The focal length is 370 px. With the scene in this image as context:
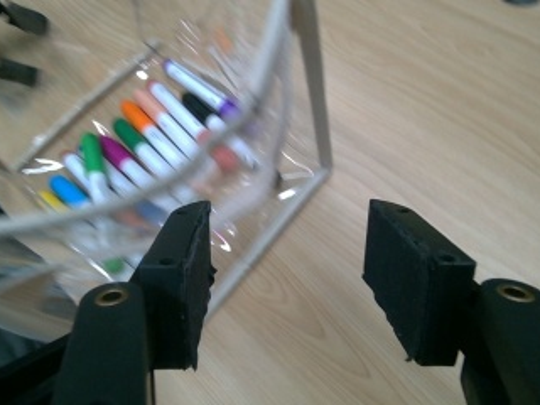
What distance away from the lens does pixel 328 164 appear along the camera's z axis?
0.309 meters

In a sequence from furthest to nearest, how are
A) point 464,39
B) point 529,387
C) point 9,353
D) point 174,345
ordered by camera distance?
point 464,39, point 9,353, point 174,345, point 529,387

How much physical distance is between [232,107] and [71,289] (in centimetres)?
20.8

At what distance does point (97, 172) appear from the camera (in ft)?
1.044

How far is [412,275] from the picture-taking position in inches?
3.08

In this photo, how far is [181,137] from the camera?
33.0 centimetres

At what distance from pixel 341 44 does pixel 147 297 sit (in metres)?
0.368

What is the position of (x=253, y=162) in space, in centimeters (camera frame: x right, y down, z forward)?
(-1.4, -3.5, 32.4)

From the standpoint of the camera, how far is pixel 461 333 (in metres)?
0.074

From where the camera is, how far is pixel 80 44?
412mm

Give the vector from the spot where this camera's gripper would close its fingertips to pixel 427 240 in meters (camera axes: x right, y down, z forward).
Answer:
(0.028, 0.002, -0.034)

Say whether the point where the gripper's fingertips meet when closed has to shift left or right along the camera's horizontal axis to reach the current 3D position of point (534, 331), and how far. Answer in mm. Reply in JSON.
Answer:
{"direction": "right", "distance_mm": 37}

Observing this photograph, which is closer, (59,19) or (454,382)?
(454,382)

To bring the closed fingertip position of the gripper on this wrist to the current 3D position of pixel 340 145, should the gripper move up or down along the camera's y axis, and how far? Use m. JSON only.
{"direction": "up", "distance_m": 0.057}

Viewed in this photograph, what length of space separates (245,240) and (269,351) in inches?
3.41

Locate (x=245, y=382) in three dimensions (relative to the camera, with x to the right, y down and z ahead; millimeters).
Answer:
(-17, 127, 259)

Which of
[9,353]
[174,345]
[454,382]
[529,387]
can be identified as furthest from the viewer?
[9,353]

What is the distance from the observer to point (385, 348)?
0.856 feet

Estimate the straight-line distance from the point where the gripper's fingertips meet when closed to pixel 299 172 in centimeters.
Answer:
21.1

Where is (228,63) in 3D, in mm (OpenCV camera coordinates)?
(-43, -145, 379)

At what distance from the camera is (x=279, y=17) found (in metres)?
0.114

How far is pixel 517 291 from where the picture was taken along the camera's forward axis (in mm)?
69

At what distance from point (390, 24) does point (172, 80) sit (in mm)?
232

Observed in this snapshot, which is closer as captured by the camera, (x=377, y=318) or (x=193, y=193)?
(x=377, y=318)

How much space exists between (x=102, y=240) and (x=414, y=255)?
28.3 centimetres

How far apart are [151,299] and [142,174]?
26.5 centimetres

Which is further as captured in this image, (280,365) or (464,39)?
(464,39)
